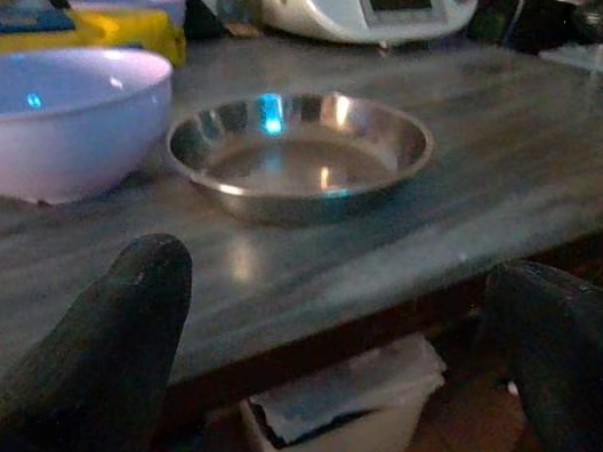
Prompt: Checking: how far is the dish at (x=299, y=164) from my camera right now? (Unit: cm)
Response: 29.6 cm

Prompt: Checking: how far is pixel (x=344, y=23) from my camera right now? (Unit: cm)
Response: 55.7 cm

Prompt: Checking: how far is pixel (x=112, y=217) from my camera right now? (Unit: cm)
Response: 25.1 cm

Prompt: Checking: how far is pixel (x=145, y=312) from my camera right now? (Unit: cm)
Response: 7.6 cm

